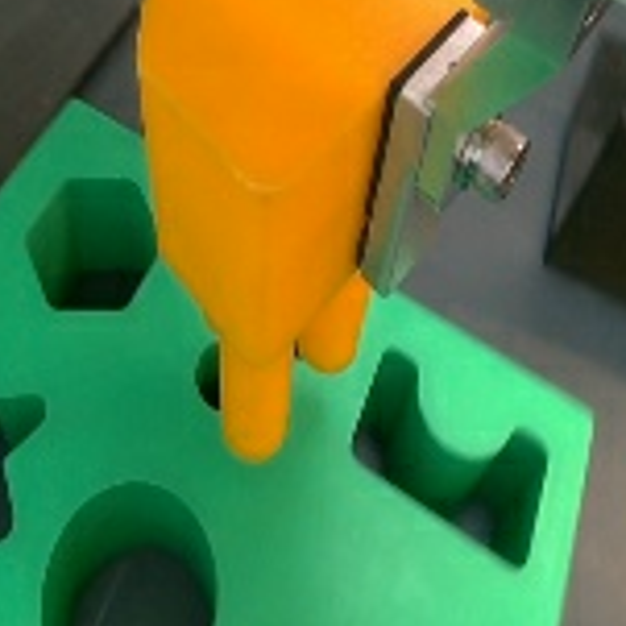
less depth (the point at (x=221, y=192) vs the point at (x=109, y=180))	the point at (x=221, y=192)
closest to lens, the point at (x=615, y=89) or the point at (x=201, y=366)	the point at (x=201, y=366)
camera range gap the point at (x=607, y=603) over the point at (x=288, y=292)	147 millimetres
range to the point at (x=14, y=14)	300 millimetres
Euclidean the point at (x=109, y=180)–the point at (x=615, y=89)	269 millimetres
